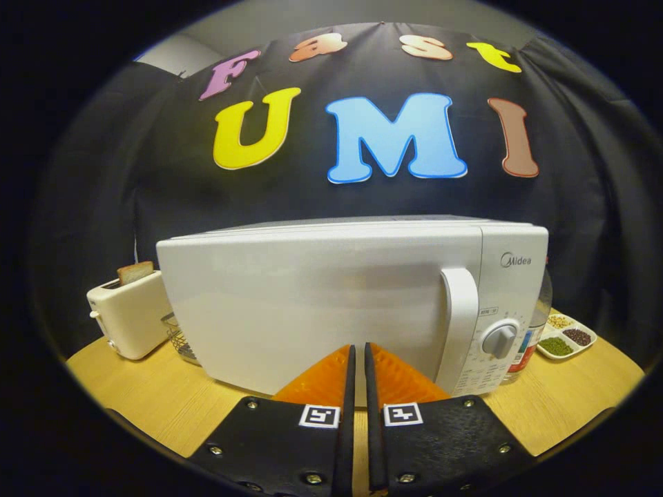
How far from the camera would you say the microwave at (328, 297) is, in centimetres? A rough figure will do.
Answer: Approximately 17 centimetres
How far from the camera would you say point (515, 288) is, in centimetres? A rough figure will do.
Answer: Approximately 14 centimetres
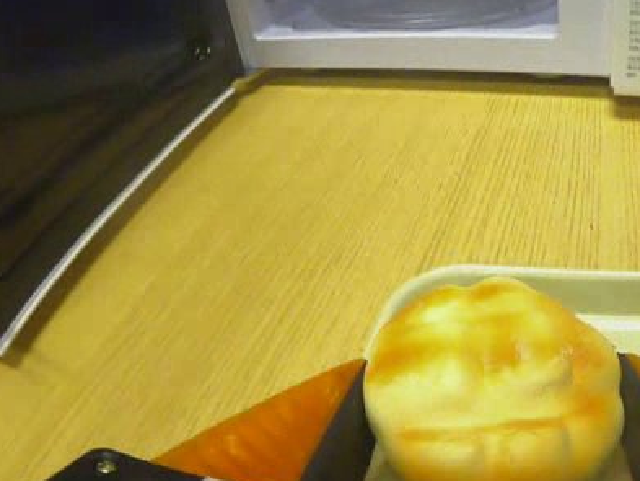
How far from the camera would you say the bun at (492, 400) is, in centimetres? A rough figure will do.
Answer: Approximately 11 centimetres
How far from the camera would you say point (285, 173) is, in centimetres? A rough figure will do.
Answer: Approximately 36 centimetres
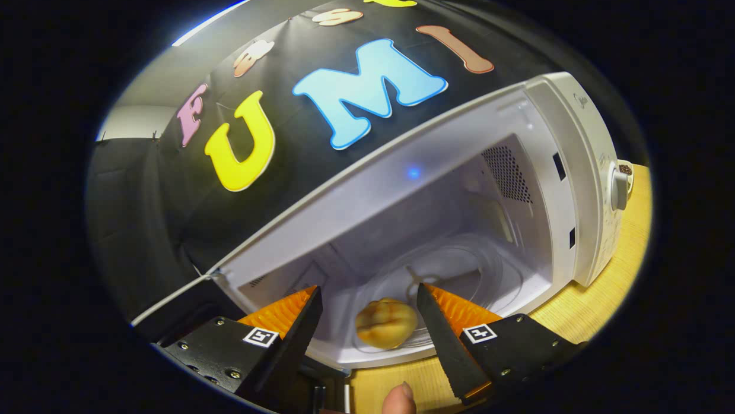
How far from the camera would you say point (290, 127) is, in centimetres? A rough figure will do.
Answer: Approximately 45 centimetres
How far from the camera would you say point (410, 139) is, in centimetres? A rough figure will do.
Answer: Approximately 10 centimetres
